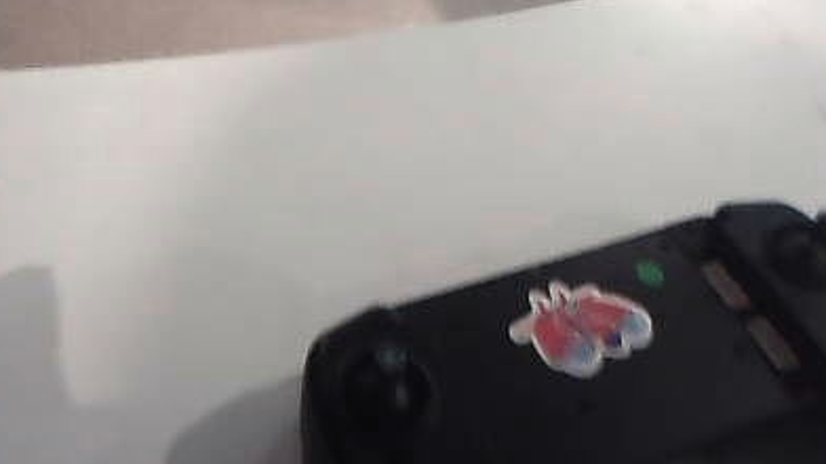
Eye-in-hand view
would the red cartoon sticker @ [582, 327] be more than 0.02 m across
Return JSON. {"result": true}
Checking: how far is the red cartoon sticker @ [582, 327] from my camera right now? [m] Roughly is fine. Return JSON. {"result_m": 0.32}
